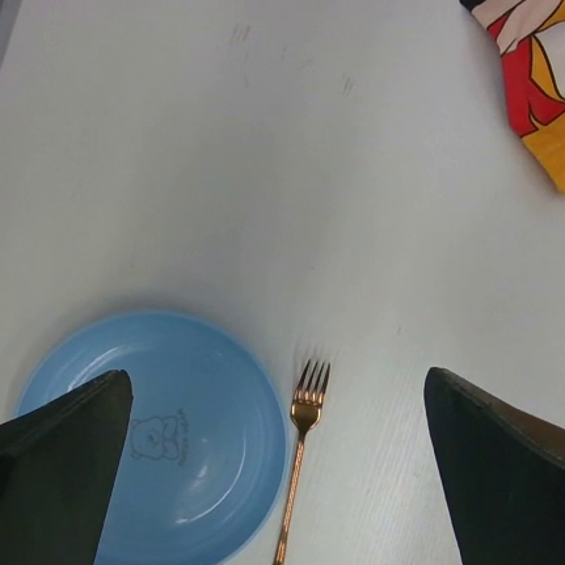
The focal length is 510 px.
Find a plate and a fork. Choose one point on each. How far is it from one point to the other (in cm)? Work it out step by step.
Plate: pixel (203, 462), depth ≈ 39.3 cm
Fork: pixel (308, 399), depth ≈ 39.9 cm
Gap in the image plane ≈ 9.4 cm
Depth gap = 39.9 − 39.3 = 0.6 cm
Distance = √(gap in the image plane² + depth gap²) = √(9.4² + 0.6²) = 9.4 cm
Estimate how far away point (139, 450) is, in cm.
38.9
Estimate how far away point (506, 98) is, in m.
0.403
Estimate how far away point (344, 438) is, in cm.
40.2
